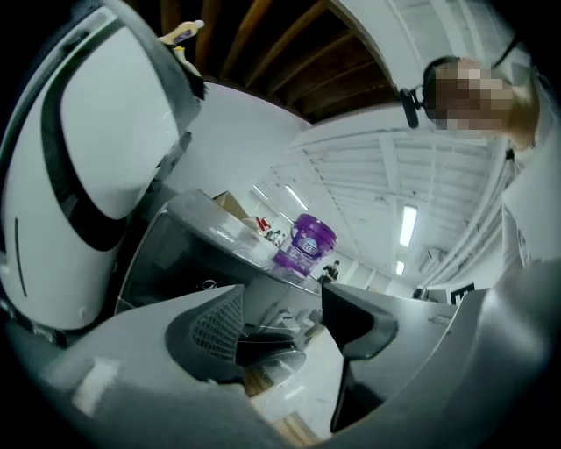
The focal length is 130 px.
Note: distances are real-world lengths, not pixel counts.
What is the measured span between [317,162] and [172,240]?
9.303ft

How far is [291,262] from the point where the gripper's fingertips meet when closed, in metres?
0.289

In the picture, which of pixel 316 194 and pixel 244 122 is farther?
pixel 316 194

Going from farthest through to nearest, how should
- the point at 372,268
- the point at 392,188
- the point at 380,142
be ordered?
the point at 372,268
the point at 392,188
the point at 380,142

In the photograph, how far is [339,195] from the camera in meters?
2.932

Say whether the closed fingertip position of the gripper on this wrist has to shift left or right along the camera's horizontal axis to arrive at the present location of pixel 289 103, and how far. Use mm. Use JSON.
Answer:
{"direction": "right", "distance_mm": 84}

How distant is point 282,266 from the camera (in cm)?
34.9

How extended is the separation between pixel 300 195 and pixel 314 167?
158.1 centimetres

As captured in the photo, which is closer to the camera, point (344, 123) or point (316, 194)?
point (344, 123)

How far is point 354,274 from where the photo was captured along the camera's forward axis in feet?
15.619

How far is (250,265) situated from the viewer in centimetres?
17.0

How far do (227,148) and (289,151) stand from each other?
62.48 inches

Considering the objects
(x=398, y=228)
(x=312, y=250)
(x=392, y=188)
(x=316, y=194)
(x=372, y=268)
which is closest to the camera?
(x=312, y=250)

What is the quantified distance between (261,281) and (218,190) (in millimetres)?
1377

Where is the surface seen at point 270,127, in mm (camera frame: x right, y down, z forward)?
(-141, -1125, 1408)

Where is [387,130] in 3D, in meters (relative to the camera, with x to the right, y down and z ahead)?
(1.063, -0.911, 0.966)

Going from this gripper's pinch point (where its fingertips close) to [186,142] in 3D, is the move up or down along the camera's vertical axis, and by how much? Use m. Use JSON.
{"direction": "up", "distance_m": 0.652}

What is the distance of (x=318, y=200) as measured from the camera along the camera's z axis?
145.96 inches

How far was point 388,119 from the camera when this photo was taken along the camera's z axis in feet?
2.856

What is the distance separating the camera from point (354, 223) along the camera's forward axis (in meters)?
3.384

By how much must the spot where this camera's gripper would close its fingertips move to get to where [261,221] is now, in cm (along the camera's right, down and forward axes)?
(-15.3, -4.8, 82.2)

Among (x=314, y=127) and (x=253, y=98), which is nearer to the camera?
(x=253, y=98)

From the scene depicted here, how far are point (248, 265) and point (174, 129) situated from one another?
0.382m

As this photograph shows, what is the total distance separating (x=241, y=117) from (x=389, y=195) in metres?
2.242

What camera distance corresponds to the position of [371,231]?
3125 mm

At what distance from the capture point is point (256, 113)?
1.255 m

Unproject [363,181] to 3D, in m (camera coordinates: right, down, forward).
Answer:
(1.458, -0.712, 2.119)
